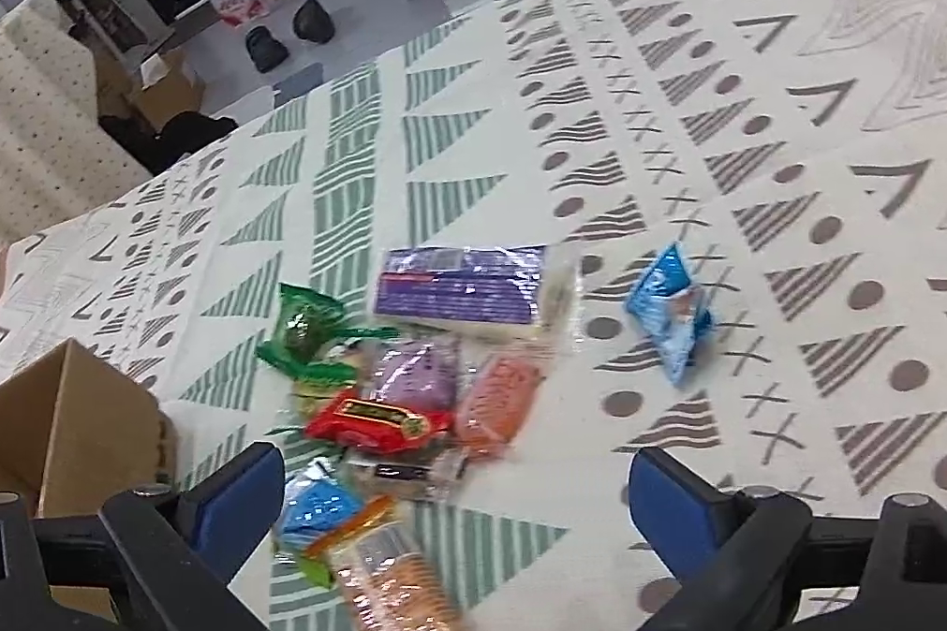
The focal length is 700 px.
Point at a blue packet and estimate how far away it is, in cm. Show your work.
Position in the image: (665, 300)
Endpoints: (646, 332), (701, 297)
Size in pixels = √((701 - 646)² + (332 - 297)²) = 65 px
Physical size ≈ 2.9 cm
Depth = focal length · physical size / size in pixels = 700 · 2.9 / 65 = 31.2 cm
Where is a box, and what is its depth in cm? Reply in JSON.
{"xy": [66, 436], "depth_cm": 31.8}
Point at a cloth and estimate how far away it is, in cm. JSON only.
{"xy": [4, 153], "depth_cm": 90.4}
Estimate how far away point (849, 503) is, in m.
0.219
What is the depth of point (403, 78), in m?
0.611
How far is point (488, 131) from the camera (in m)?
0.493
